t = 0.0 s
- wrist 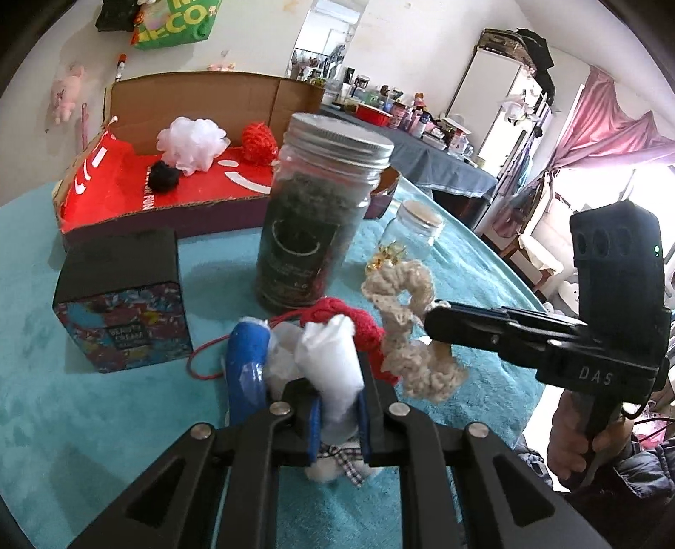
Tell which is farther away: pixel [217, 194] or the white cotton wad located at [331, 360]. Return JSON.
{"estimate": "pixel [217, 194]"}
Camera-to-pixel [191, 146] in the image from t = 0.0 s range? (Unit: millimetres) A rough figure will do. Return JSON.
{"estimate_mm": 256}
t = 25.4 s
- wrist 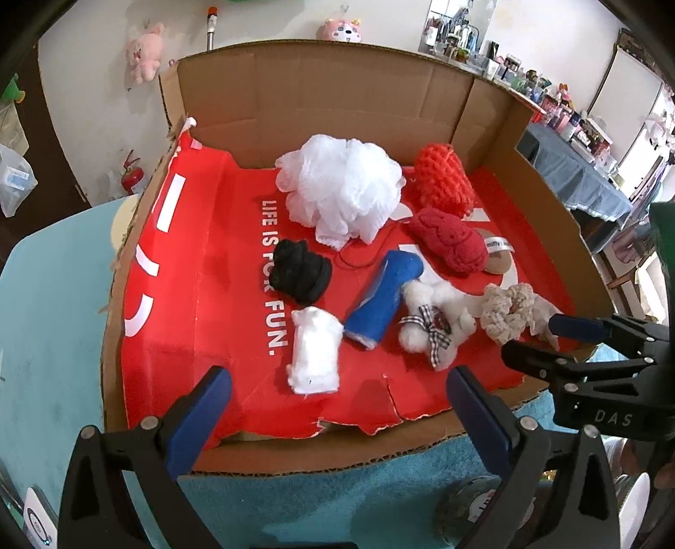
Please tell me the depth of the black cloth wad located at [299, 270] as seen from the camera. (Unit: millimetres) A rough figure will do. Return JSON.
{"estimate_mm": 158}
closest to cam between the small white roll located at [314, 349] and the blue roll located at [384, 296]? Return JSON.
{"estimate": "small white roll"}
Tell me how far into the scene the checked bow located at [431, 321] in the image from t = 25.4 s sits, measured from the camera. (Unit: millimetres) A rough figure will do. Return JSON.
{"estimate_mm": 153}
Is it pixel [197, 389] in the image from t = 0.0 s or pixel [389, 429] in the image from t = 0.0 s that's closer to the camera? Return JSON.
{"estimate": "pixel [389, 429] in the image from t = 0.0 s"}
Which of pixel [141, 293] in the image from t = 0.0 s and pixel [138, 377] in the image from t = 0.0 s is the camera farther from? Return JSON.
{"estimate": "pixel [138, 377] in the image from t = 0.0 s"}
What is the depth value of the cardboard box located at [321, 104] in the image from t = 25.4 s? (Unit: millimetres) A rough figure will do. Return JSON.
{"estimate_mm": 208}
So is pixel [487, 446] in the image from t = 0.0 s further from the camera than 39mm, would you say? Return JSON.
{"estimate": true}
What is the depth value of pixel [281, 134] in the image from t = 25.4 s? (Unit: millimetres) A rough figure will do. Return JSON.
{"estimate_mm": 228}
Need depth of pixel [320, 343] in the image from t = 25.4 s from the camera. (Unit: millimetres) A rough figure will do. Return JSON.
{"estimate_mm": 141}
